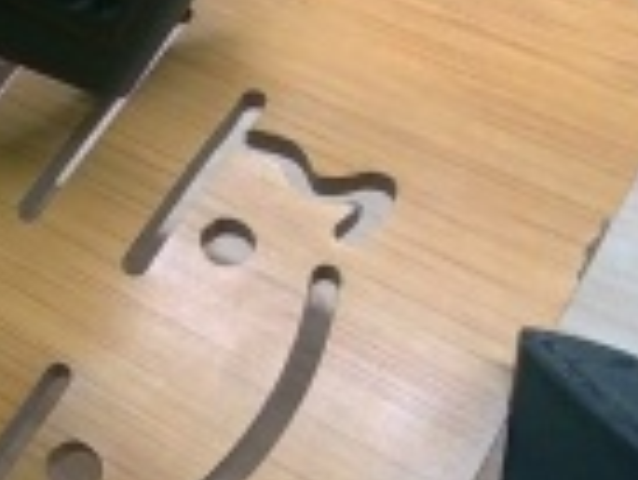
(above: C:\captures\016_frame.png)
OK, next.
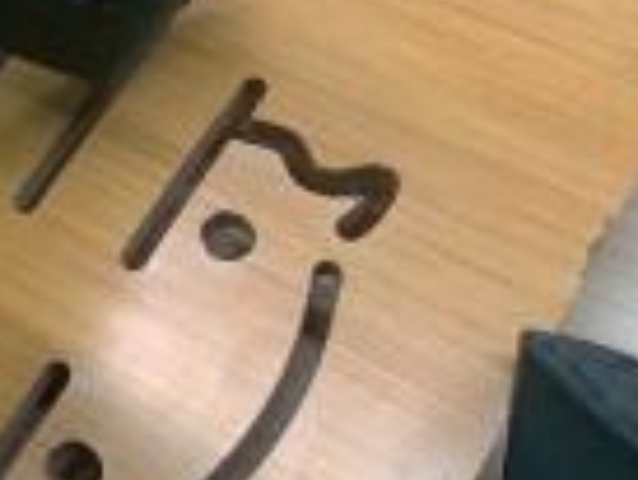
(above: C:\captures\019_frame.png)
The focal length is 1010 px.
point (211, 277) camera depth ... 100 mm
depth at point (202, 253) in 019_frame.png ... 101 mm
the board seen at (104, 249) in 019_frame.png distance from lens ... 101 mm
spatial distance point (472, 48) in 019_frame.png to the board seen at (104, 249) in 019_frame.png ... 44 mm
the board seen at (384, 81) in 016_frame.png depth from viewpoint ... 111 mm
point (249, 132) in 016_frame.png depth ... 109 mm
